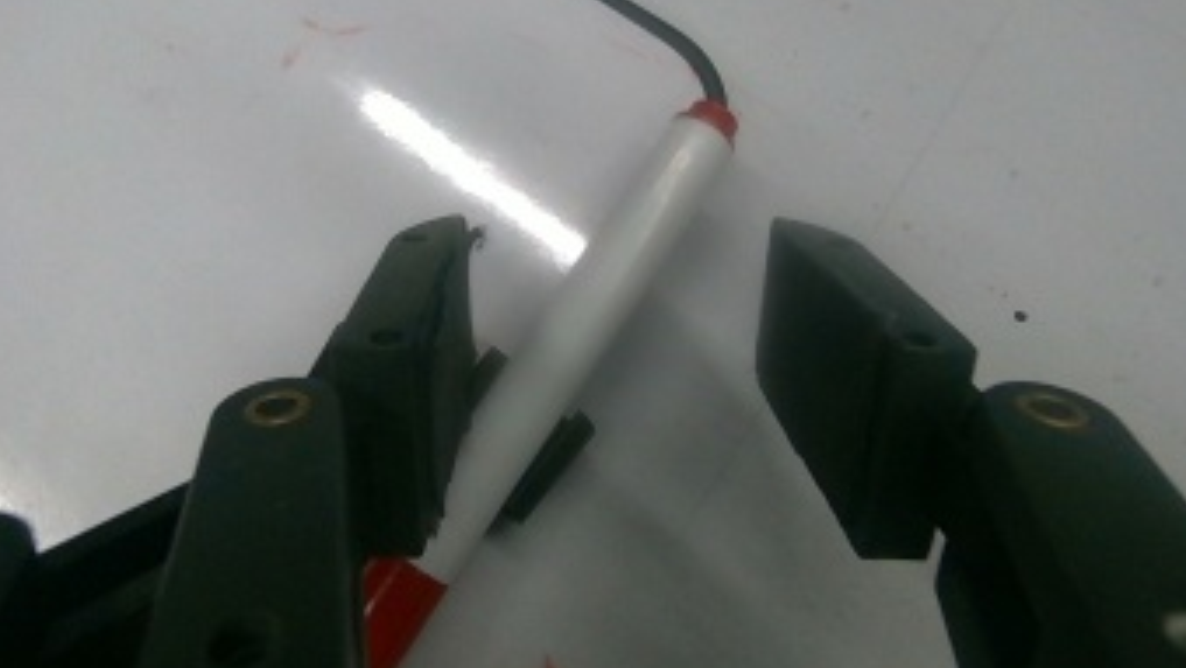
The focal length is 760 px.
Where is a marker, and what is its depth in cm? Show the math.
Location: (530, 396)
Edge pixels: (508, 365), (569, 405)
Span in the image = sqrt((569 - 508)^2 + (405 - 365)^2) = 73 px
Actual span ≈ 1.1 cm
Distance from the camera = focal length * actual span / span in the image = 760 * 1.1 / 73 = 11.5 cm
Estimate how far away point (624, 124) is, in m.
0.129
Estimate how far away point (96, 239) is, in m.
0.115
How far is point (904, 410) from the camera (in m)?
0.072
